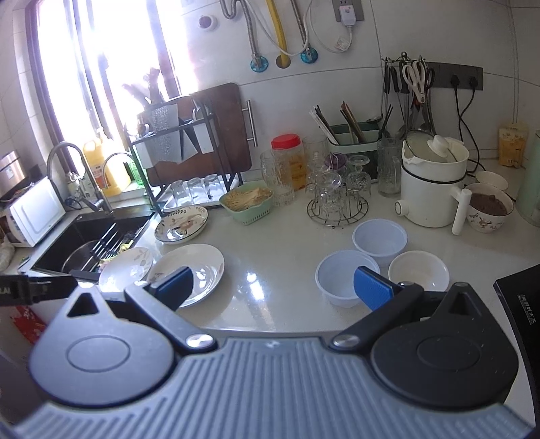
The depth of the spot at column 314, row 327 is 39.3 centimeters.
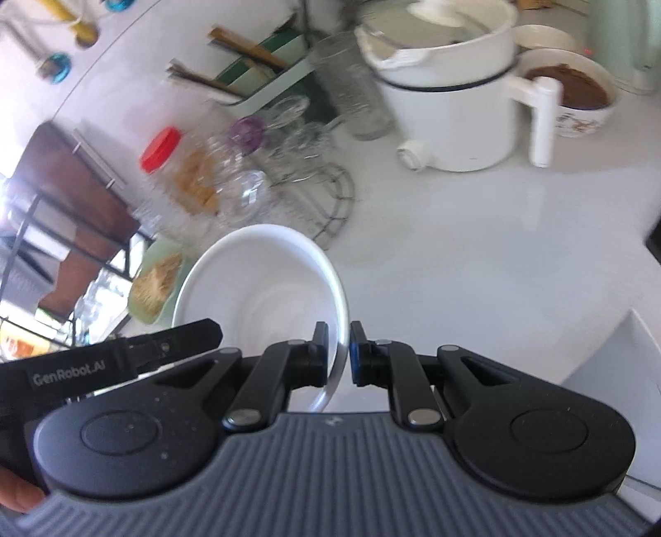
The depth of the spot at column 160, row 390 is 5.7 centimeters.
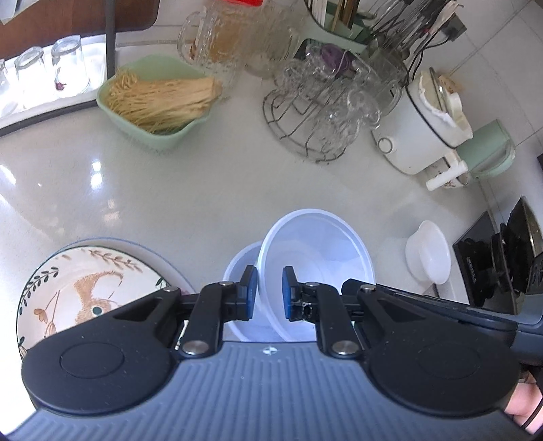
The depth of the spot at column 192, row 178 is 31.0 centimeters.
